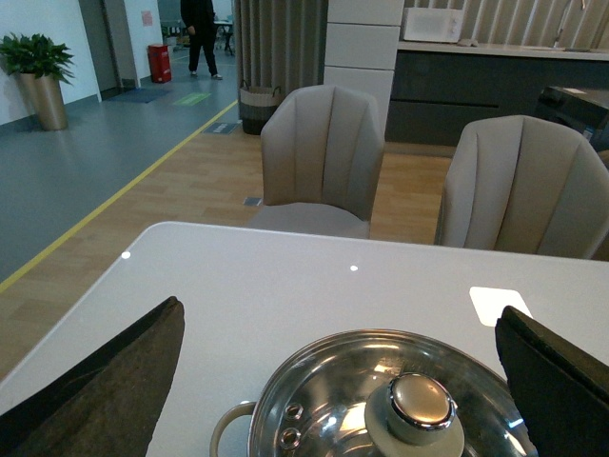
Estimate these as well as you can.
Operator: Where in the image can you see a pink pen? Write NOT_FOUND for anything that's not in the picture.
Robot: NOT_FOUND
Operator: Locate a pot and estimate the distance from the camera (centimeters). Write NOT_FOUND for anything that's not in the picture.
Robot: 304,382, 34.3 cm
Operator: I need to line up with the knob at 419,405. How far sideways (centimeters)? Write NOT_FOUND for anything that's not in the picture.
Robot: 7.0 cm to the right.
